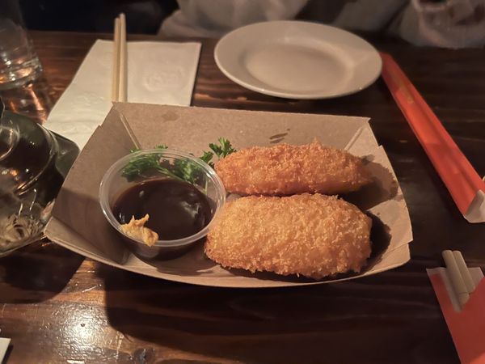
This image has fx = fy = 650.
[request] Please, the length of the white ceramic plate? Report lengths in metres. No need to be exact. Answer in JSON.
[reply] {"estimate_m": 0.14}
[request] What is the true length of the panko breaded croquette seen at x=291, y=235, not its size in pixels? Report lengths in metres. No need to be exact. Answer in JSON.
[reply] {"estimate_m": 0.09}
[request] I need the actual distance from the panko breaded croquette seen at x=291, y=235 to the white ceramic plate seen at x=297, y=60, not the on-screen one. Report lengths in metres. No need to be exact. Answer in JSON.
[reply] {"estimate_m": 0.22}
